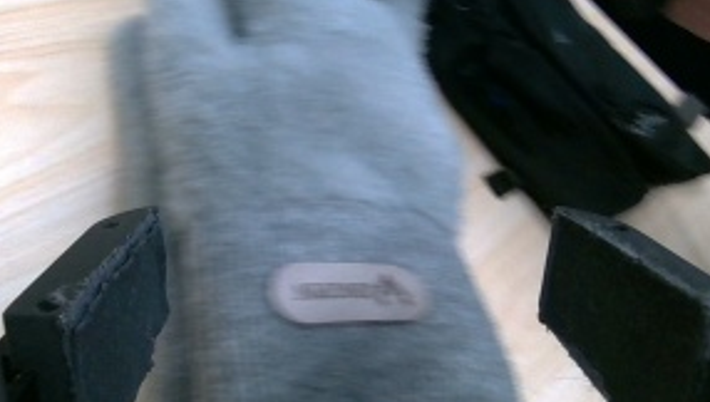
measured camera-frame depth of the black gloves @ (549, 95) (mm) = 313
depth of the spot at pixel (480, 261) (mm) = 242
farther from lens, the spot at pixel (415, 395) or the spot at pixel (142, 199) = spot at pixel (142, 199)
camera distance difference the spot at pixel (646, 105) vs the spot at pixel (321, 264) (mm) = 216
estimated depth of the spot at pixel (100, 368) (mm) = 71
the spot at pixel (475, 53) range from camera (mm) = 308
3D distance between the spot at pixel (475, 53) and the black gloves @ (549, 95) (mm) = 49
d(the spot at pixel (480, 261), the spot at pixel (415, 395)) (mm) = 118
